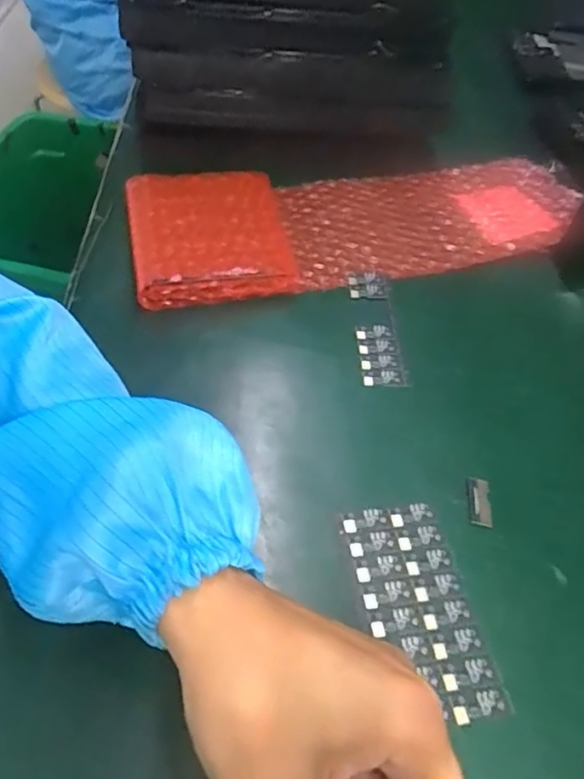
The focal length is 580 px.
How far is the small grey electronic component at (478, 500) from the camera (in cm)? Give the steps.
Opposite edges: (477, 478), (481, 527)
True span ≈ 2.6 cm
Span in pixels = √((481 − 477)² + (527 − 478)²) = 49 px
Depth = focal length × true span / span in pixels = 580 × 2.6 / 49 = 30.8 cm
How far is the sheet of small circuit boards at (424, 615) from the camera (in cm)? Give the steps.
Opposite edges: (377, 508), (463, 726)
True span ≈ 11.0 cm
Span in pixels = √((463 − 377)² + (726 − 508)²) = 234 px
Depth = focal length × true span / span in pixels = 580 × 11.0 / 234 = 27.3 cm
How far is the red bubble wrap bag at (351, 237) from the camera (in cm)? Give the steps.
Opposite edges: (129, 246), (581, 194)
True span ≈ 34.5 cm
Span in pixels = √((581 − 129)² + (246 − 194)²) = 455 px
Depth = focal length × true span / span in pixels = 580 × 34.5 / 455 = 44.0 cm
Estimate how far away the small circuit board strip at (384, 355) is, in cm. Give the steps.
Opposite edges: (380, 324), (380, 386)
True span ≈ 3.9 cm
Span in pixels = 386 − 324 = 62 px
Depth = focal length × true span / span in pixels = 580 × 3.9 / 62 = 36.5 cm
